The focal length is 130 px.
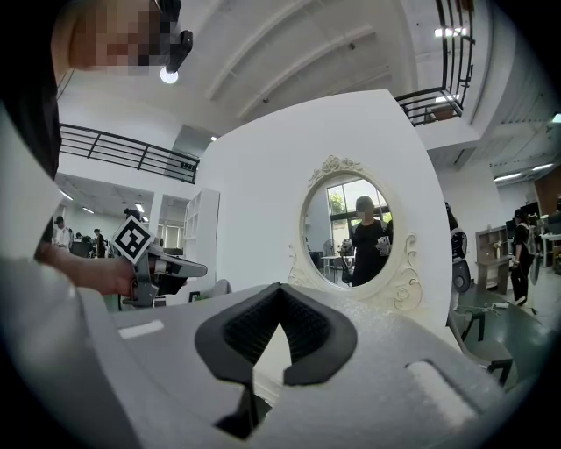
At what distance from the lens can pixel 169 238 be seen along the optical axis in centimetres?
309.7

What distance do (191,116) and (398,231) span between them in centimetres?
553.4

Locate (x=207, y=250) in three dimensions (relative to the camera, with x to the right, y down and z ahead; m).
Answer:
(-0.886, 0.365, 1.475)

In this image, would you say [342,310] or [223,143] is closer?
[342,310]

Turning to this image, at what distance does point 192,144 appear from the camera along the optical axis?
3.662 meters

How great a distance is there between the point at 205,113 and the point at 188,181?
258.7 cm

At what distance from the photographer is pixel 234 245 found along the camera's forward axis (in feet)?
3.968

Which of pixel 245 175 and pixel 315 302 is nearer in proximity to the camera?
pixel 315 302

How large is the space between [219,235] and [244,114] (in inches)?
194.57

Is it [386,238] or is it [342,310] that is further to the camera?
[386,238]

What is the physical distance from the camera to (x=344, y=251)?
22.40 inches

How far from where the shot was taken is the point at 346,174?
1.937ft

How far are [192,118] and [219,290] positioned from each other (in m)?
5.042

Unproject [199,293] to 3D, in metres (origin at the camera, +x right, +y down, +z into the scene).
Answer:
(-0.923, 0.836, 1.268)

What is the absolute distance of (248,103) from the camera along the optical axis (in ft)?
12.218

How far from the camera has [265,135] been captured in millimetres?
1159

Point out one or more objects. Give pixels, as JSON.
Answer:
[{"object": "mirror", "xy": [359, 232]}]

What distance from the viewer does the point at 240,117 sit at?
4.231 meters
